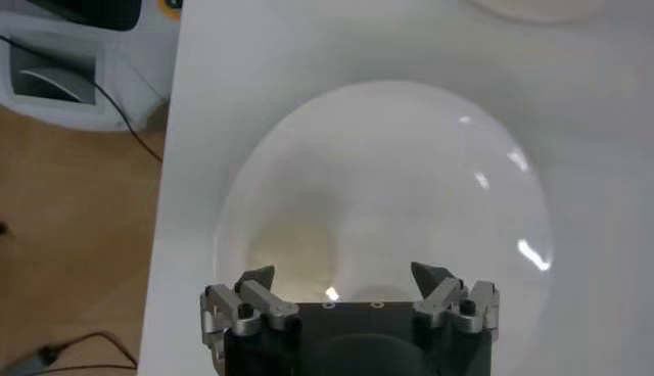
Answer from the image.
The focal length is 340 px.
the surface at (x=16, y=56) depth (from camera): 72.5cm
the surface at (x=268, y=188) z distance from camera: 29.1cm
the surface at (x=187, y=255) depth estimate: 29.7cm
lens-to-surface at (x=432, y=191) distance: 31.8cm
